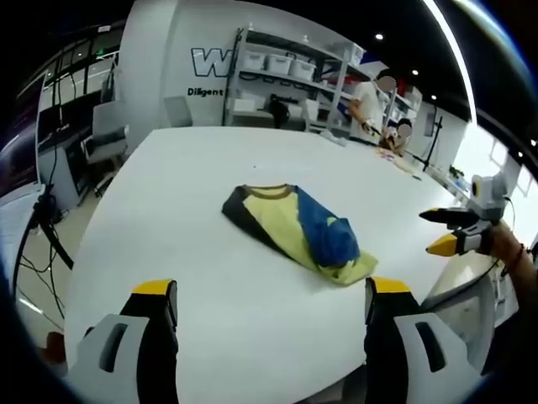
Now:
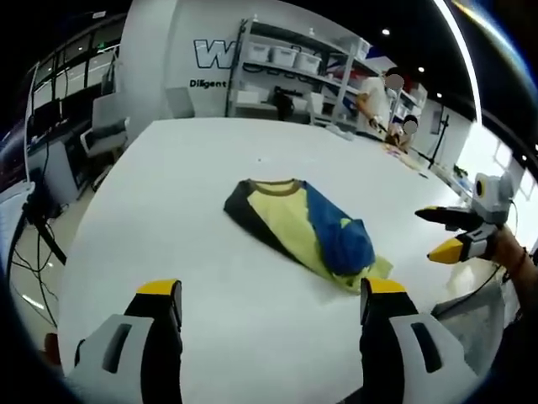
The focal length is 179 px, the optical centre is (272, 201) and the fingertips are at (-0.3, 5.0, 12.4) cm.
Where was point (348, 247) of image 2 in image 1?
[333, 242]
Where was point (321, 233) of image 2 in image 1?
[309, 231]
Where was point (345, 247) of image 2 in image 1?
[330, 242]
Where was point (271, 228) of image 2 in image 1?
[265, 228]
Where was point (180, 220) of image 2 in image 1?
[181, 223]
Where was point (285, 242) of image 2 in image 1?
[277, 240]
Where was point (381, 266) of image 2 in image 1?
[366, 261]
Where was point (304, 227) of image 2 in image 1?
[294, 226]
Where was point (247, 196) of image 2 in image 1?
[243, 200]
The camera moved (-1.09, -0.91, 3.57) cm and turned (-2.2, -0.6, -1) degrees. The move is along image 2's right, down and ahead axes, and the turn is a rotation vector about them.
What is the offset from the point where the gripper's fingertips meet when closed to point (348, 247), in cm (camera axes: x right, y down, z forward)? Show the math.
Match in image 1: (333, 242)
Lens distortion: too large to triangulate
Depth ≈ 24.5 cm
Right of the camera ≈ 11.4 cm
Down from the camera ≈ 6.7 cm
From the fingertips = (right, down, depth) - fingertips = (11.4, 6.7, 24.5) - (-0.3, 5.0, 12.4) = (11.7, 1.7, 12.1) cm
Between the fingers? no
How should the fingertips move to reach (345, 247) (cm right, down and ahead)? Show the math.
Match in image 1: (330, 242)
Lens distortion: too large to triangulate
Depth ≈ 24.6 cm
Right of the camera ≈ 11.0 cm
Down from the camera ≈ 6.7 cm
From the fingertips = (right, down, depth) - fingertips = (11.0, 6.7, 24.6) - (-0.3, 5.0, 12.4) = (11.3, 1.7, 12.2) cm
Between the fingers? no
